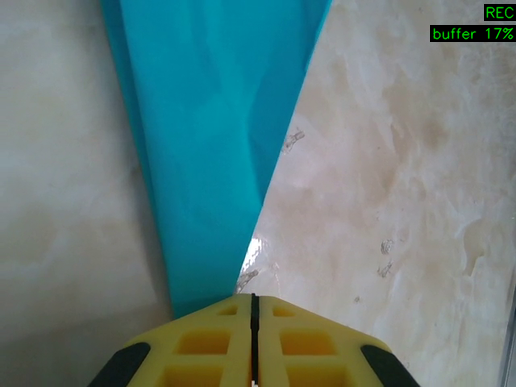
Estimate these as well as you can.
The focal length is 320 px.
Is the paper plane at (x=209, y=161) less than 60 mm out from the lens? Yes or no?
No
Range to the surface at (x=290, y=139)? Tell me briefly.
Approximately 117 mm.
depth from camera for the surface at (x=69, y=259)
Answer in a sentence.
The surface at (x=69, y=259) sits about 72 mm away.
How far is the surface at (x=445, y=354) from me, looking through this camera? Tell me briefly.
169 mm or so.
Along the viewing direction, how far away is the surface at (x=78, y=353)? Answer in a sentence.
It's 72 mm away.
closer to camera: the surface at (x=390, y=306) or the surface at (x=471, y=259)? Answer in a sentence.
The surface at (x=390, y=306) is in front.
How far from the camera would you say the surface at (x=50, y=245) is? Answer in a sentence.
The camera is 71 mm from the surface at (x=50, y=245).
